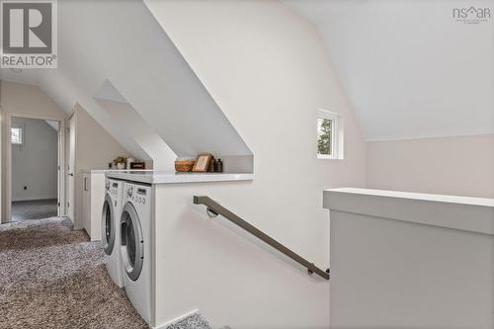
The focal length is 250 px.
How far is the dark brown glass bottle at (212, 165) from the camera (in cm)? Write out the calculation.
Opposite edges: (213, 156), (210, 172)
Actual size: about 17.3 cm
Size in the image = sqrt((213 - 210)^2 + (172 - 156)^2) = 16 px
Distance = focal length * actual size / size in the image = 250 * 17.3 / 16 = 270.3 cm
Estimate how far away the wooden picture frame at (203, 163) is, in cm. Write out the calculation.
Opposite edges: (192, 170), (212, 156)
Actual size: about 26.5 cm
Size in the image = sqrt((212 - 192)^2 + (170 - 156)^2) = 24 px
Distance = focal length * actual size / size in the image = 250 * 26.5 / 24 = 276.0 cm
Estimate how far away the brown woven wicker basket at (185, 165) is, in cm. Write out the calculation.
Opposite edges: (174, 164), (194, 163)
Actual size: about 22.7 cm
Size in the image = sqrt((194 - 174)^2 + (164 - 163)^2) = 20 px
Distance = focal length * actual size / size in the image = 250 * 22.7 / 20 = 283.8 cm
